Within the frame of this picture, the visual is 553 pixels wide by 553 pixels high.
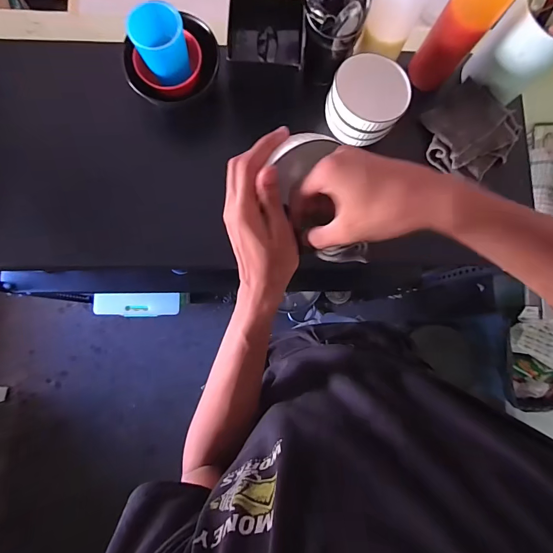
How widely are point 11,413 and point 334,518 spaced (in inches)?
69.33

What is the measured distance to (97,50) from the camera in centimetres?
66.0

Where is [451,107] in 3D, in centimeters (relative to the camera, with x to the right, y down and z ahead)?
(30.6, -29.6, 60.5)

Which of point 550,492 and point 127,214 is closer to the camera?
point 550,492

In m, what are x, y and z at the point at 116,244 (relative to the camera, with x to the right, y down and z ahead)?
(-0.352, -0.070, 0.762)

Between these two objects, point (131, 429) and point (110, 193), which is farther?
point (131, 429)

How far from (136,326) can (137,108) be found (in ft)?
3.493

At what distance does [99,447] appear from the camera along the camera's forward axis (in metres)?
1.461

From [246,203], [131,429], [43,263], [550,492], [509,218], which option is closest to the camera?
[550,492]

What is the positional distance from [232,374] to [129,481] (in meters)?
1.366

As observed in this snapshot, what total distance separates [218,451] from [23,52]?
691mm

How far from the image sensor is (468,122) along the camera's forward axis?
1.958 ft

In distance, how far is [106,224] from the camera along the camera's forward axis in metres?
0.741

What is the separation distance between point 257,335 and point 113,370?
1439mm

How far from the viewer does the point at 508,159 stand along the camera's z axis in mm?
617

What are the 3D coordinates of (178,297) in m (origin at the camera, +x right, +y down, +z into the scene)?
(-0.341, 0.072, 1.202)

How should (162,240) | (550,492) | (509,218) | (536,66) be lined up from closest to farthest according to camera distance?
1. (550,492)
2. (509,218)
3. (536,66)
4. (162,240)

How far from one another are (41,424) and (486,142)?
6.116ft

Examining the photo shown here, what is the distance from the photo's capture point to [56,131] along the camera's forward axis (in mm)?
641

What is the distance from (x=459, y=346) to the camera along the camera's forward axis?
1.252 m

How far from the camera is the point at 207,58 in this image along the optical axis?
1.812ft

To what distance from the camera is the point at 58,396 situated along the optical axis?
1.521 metres

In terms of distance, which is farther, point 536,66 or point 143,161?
point 143,161
